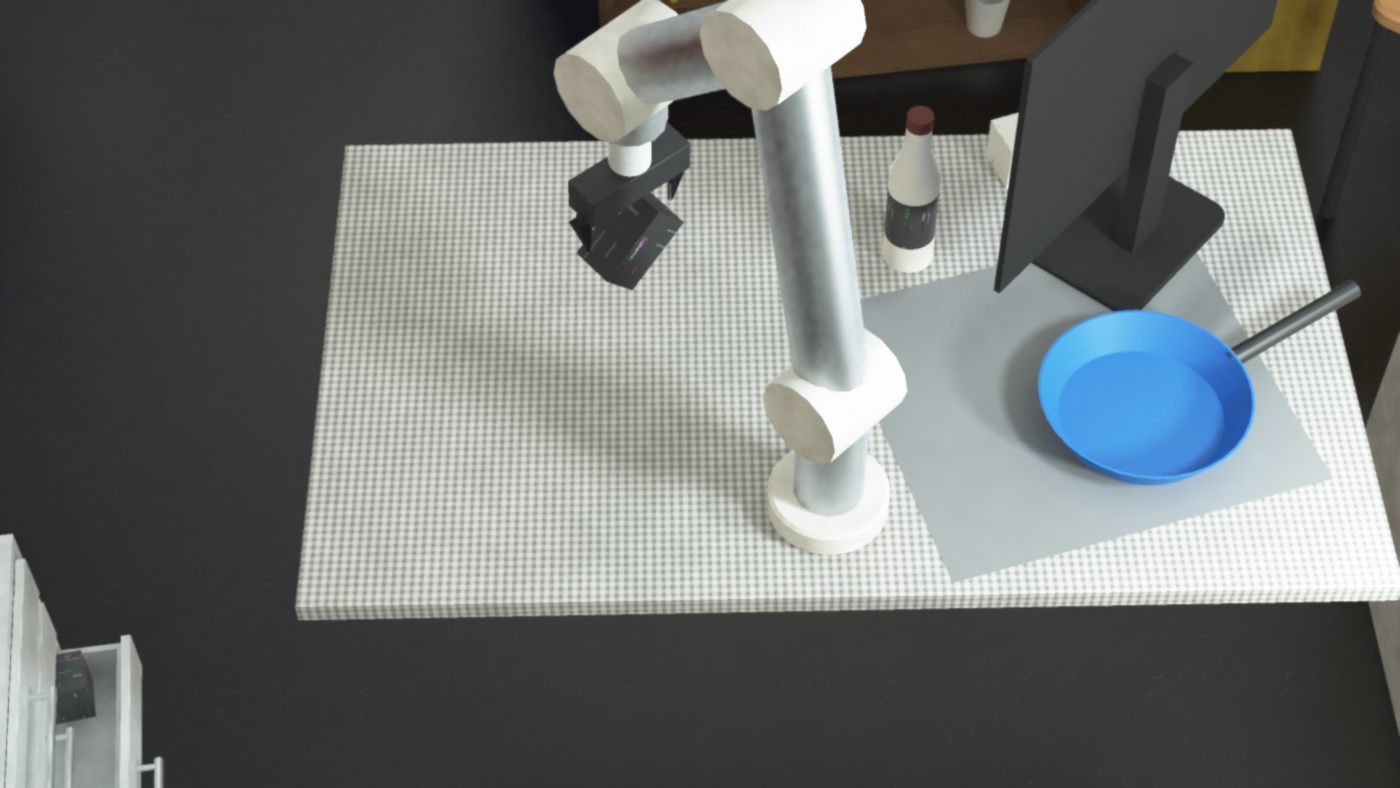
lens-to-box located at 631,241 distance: 2.48 m.
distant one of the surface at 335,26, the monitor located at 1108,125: The surface at 335,26.
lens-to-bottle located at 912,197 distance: 2.65 m.
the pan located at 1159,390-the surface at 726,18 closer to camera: The surface at 726,18.
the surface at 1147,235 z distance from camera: 2.77 m.
